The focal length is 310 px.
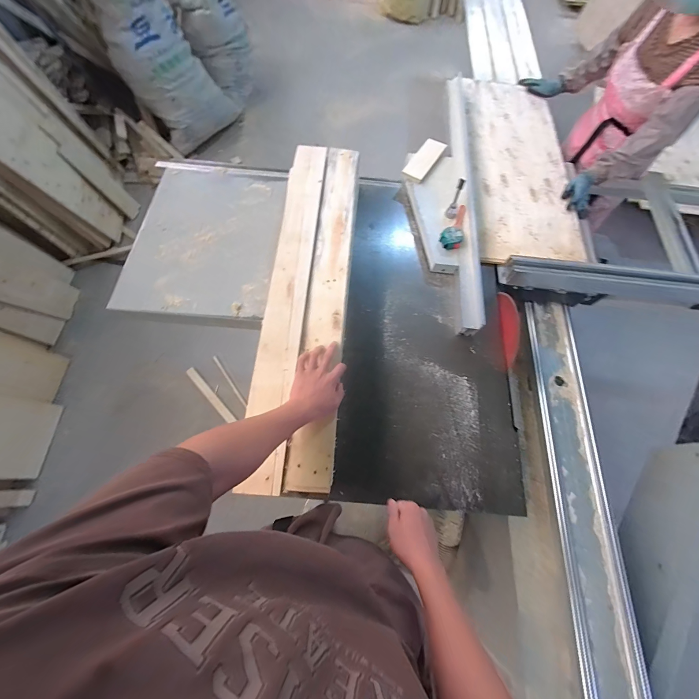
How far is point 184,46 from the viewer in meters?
1.310

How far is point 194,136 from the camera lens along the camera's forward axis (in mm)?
1501

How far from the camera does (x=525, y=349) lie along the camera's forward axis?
1010 mm

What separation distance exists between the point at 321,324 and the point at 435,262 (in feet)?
1.373

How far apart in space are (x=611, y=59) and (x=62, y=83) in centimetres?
185.3

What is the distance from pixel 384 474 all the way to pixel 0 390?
1.122 metres

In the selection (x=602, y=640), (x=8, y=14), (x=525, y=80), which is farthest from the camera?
(x=525, y=80)

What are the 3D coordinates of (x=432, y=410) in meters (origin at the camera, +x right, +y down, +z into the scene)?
(0.211, 0.154, 0.786)

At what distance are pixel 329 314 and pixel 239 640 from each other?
1.896 feet

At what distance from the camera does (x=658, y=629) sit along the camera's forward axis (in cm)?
93.2

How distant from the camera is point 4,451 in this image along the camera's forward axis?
99.1 centimetres

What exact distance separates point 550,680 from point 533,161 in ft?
4.895

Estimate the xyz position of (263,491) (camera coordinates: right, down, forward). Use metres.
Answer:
(-0.153, 0.251, 0.548)

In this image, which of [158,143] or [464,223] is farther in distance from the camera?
[158,143]

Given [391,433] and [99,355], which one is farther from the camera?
[99,355]

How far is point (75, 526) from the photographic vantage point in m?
0.223

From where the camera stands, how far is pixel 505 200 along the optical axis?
1035 mm

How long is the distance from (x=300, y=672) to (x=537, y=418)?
94.1cm

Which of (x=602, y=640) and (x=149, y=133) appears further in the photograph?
(x=149, y=133)

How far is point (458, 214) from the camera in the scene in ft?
3.133

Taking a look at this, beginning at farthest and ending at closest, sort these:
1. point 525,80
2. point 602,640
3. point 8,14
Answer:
point 525,80, point 8,14, point 602,640

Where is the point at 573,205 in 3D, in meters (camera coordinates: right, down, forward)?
(0.747, -0.482, 1.034)

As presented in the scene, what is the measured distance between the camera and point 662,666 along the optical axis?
0.880m
